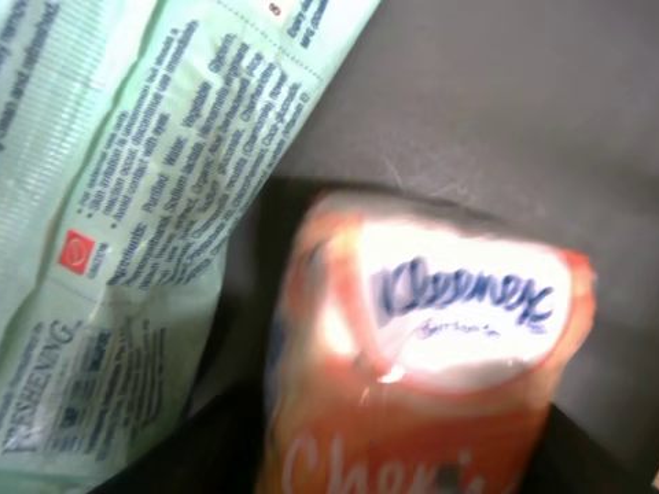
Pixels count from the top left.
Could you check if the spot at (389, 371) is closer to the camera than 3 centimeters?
no
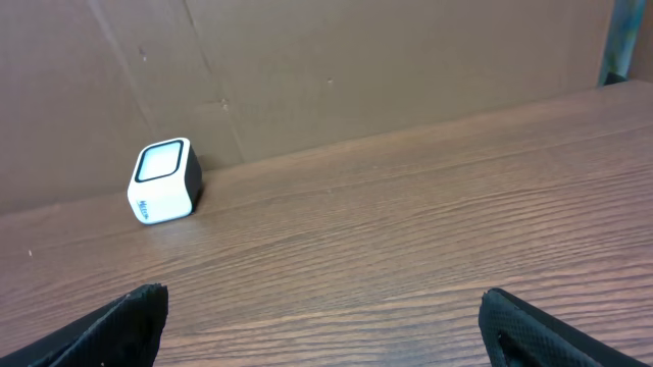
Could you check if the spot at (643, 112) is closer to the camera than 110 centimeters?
yes
